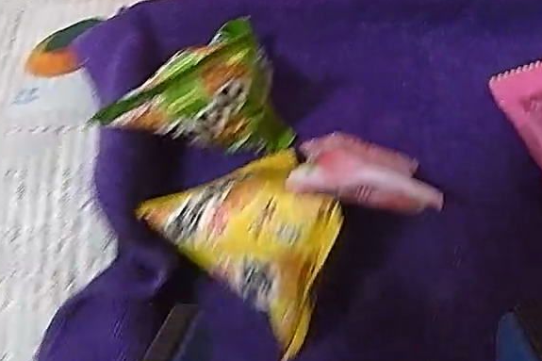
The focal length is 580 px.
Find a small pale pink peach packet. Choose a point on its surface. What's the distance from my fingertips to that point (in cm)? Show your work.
Where the fingertips would meet: pixel (353, 320), depth: about 13.1 cm
Small pale pink peach packet: pixel (364, 170), depth: about 20.8 cm
Ahead = object depth - fingertip depth = 20.8 - 13.1 = 7.7 cm
Right of the fingertips: about 0.4 cm
Down from the fingertips: about -3.5 cm
Total distance = sqrt(ahead^2 + right^2 + down^2) = sqrt(7.7^2 + 0.4^2 + (-3.5)^2) = 8.5 cm
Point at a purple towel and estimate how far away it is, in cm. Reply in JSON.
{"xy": [439, 42], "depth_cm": 31.1}
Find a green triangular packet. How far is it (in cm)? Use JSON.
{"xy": [199, 90], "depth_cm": 21.4}
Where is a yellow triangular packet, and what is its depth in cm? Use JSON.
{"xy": [260, 240], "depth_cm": 19.0}
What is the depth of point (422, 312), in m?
0.228
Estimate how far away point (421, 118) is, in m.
0.285
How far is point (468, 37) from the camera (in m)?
0.313
